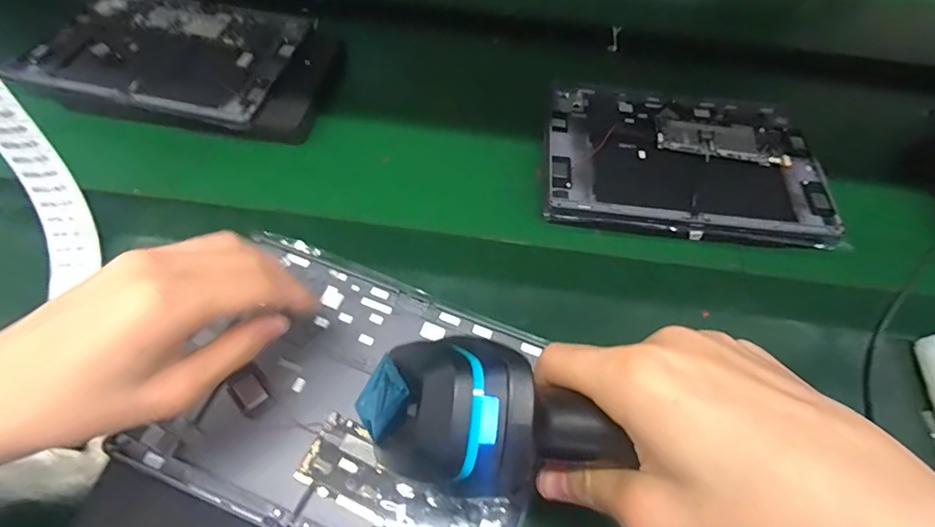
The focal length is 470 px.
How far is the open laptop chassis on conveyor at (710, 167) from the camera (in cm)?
44.6
